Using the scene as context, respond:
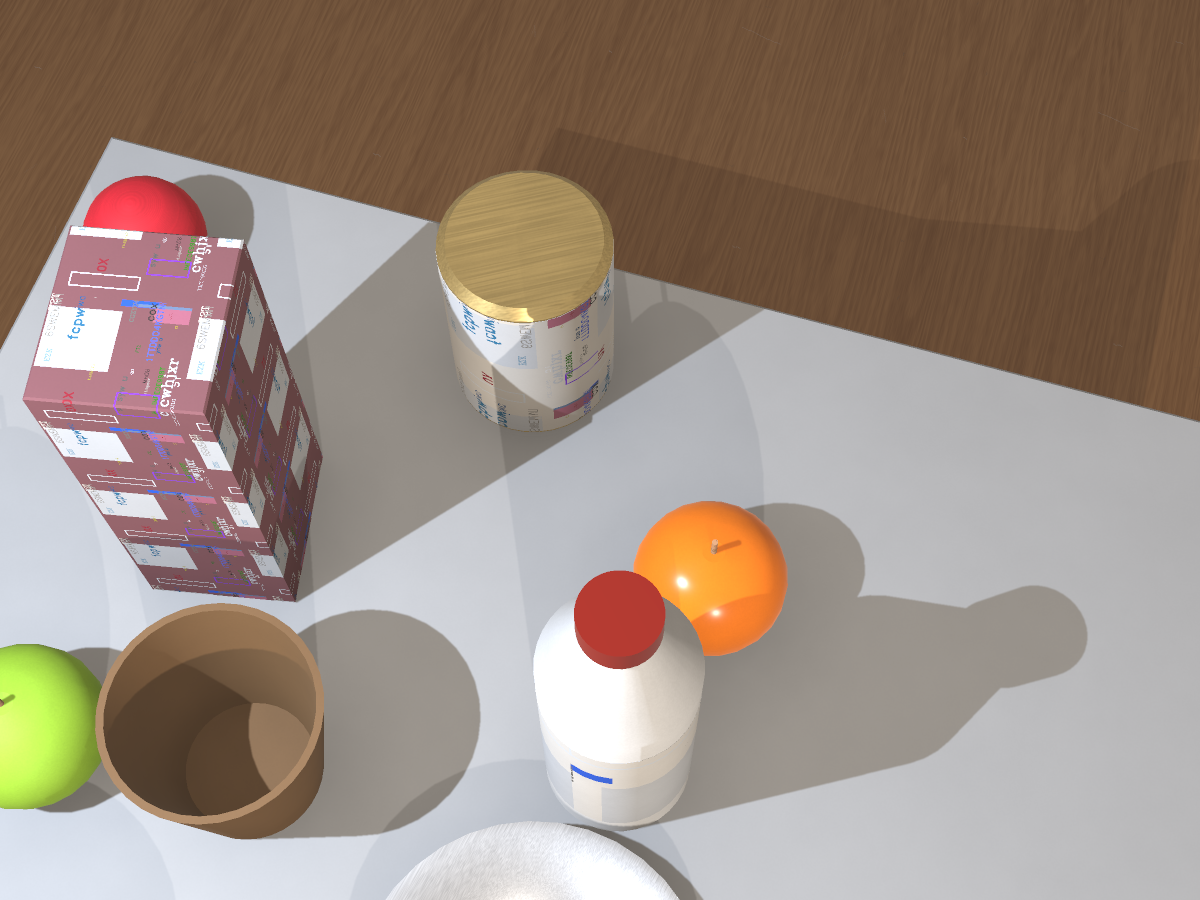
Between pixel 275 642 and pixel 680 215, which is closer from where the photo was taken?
pixel 275 642

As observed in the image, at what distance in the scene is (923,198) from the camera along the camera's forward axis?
1608 millimetres

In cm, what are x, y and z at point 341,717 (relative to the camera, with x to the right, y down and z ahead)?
(-11.1, 11.5, 72.7)

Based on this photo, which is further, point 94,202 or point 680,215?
point 680,215

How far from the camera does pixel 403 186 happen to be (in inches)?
63.70

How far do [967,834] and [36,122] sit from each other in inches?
50.15

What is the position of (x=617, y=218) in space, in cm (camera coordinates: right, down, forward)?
(1.7, -21.8, 160.1)

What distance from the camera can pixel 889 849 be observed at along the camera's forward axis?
2.300 ft

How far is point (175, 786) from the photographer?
69.5cm

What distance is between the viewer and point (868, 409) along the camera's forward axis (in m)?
0.788

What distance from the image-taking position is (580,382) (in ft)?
2.465

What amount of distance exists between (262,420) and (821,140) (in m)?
1.074

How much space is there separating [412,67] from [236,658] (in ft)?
3.578

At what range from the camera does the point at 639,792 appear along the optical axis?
0.650 metres

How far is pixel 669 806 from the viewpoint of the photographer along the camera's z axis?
701mm

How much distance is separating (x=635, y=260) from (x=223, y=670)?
3.087 ft

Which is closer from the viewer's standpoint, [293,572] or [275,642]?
[275,642]

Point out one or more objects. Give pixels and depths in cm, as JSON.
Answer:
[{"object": "box", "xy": [179, 410], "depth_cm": 58.2}, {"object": "bottle", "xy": [618, 701], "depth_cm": 57.6}]
